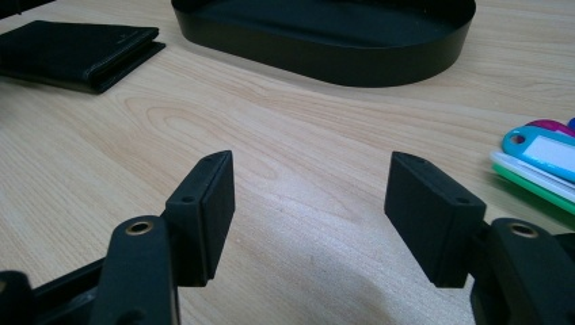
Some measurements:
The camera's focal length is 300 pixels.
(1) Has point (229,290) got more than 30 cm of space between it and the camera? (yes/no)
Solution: no
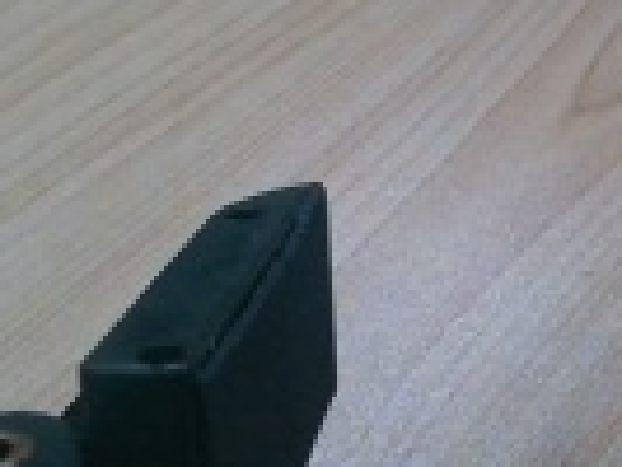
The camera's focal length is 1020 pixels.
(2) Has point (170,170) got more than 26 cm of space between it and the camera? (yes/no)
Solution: no
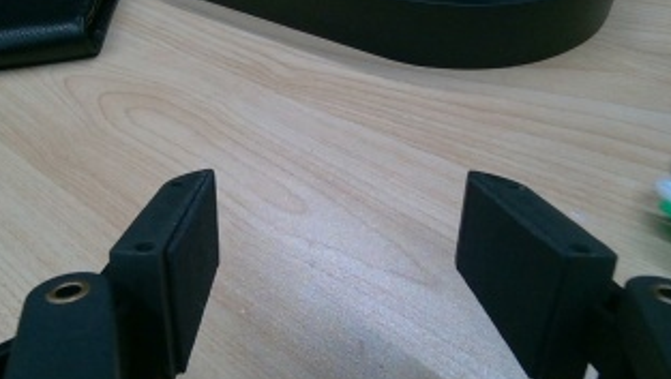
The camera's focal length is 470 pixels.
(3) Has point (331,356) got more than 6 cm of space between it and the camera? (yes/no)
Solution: yes
